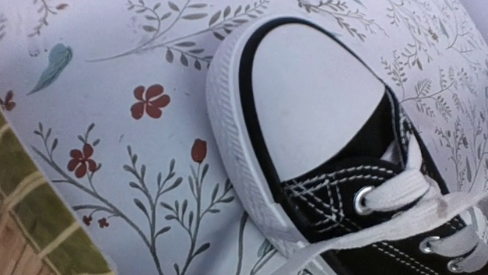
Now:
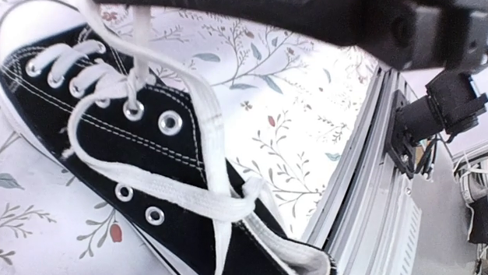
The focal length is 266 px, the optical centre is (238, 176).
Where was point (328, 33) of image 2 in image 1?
moved
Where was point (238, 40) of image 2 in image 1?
[458, 152]
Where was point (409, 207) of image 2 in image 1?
out of view
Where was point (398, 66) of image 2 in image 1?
moved
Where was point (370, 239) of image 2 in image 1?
out of view
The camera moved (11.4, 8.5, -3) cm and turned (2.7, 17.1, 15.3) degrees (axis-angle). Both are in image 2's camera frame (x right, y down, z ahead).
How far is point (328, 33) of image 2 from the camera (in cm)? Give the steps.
Same point in image 1: it moved, so can't triangulate
Depth by eye ≈ 6.3 cm
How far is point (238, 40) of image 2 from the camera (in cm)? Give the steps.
Same point in image 1: (458, 152)
Lens distortion: too large to triangulate
Depth by eye ≈ 24.2 cm
